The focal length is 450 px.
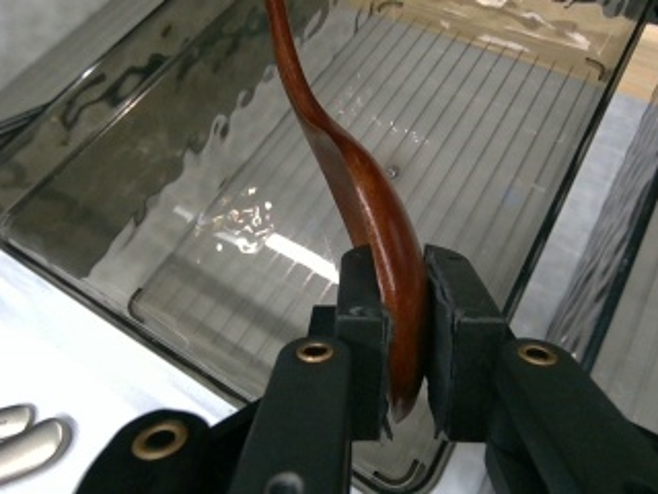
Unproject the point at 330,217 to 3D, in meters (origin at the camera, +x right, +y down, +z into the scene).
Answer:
(0.001, -0.015, 0.223)

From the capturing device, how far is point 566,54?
24.4 cm

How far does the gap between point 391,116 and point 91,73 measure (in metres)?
0.146

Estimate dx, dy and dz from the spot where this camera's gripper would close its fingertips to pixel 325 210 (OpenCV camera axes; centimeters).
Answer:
(-1.7, -2.5, 11.4)

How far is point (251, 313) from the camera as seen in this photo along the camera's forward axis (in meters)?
0.206

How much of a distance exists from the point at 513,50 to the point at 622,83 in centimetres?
6.2

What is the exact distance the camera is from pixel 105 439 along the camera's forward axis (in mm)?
189

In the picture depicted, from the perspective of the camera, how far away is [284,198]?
0.232 m

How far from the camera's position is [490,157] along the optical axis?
0.221 metres

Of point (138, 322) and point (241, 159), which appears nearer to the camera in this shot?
point (138, 322)

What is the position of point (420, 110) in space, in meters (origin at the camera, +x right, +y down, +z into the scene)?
(0.051, -0.077, 0.247)

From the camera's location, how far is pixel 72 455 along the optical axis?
0.614 ft

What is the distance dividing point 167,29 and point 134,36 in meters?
0.017

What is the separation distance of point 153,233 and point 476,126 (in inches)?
6.92

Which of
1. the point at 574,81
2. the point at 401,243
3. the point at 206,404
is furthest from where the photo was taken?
the point at 574,81

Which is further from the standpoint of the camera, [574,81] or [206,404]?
[574,81]

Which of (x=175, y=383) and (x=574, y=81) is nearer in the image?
(x=175, y=383)

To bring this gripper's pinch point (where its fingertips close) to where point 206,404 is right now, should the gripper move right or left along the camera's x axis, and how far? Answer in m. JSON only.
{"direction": "left", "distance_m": 0.066}

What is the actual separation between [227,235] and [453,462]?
0.144m

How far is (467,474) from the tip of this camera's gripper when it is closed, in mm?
101

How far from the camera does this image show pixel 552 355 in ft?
0.218

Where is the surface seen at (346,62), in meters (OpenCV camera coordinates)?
(0.011, -0.113, 0.273)

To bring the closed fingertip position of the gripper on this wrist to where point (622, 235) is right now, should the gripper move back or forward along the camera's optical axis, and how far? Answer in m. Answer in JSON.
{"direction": "forward", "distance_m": 0.021}

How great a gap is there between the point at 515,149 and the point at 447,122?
0.129ft

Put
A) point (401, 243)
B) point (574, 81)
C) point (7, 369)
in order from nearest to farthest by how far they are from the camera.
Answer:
point (401, 243) < point (7, 369) < point (574, 81)

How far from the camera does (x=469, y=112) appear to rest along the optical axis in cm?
23.9

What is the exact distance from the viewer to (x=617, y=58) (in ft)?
0.766
